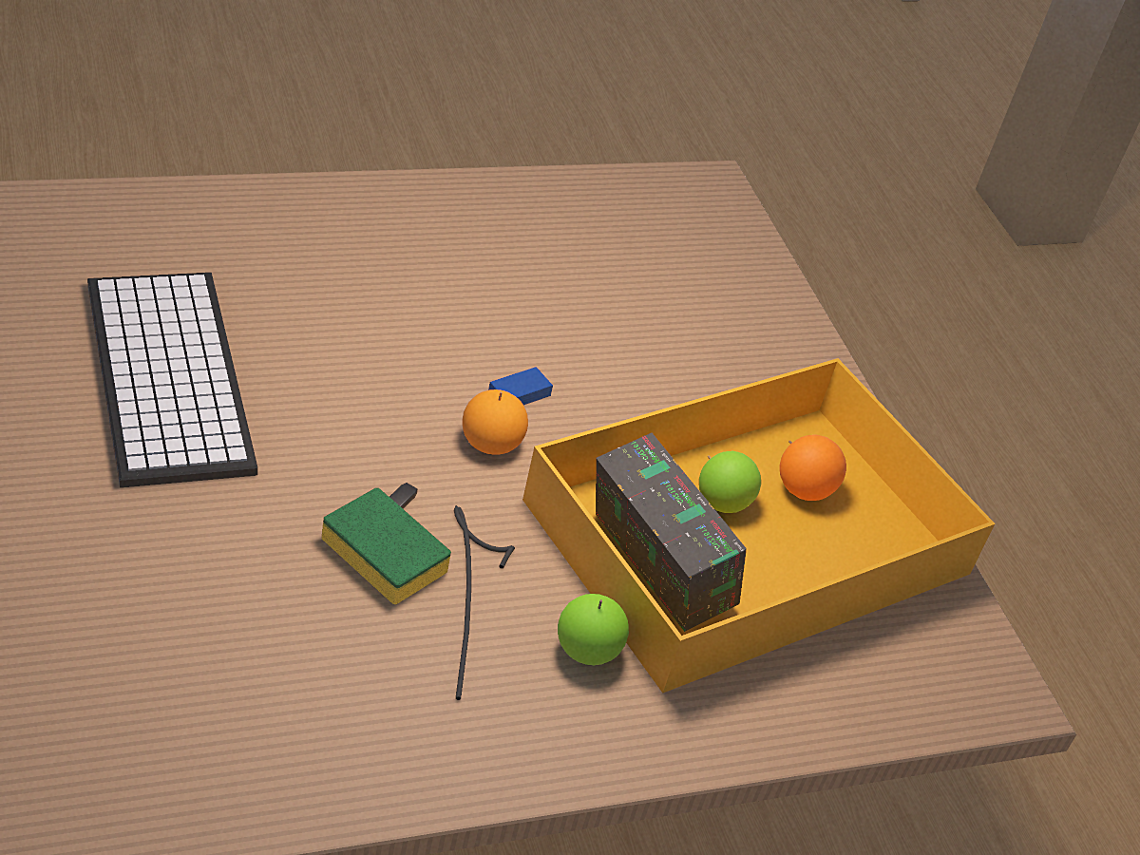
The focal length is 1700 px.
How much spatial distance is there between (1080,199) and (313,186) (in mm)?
1788

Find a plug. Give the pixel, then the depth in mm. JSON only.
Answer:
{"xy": [404, 494], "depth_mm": 1656}

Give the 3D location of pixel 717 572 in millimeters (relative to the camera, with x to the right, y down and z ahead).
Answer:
(135, 132, 1552)

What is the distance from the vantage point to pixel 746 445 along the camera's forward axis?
180.2 centimetres

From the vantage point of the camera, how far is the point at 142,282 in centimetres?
180.3

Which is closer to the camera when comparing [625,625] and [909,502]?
[625,625]

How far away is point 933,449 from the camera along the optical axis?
9.223 ft

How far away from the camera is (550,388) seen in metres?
1.80

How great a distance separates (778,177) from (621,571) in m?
1.91

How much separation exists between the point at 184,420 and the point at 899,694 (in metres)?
0.74

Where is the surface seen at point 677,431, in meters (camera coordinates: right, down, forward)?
(0.111, 0.004, 1.746)

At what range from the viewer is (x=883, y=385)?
9.553 feet

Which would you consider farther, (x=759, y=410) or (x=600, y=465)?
(x=759, y=410)

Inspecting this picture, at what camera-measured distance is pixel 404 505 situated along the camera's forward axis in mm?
1650

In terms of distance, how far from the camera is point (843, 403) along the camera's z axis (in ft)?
5.99

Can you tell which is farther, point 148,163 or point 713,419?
point 148,163

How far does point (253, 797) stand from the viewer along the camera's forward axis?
139.0 centimetres

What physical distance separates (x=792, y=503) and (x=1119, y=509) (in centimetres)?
123.4
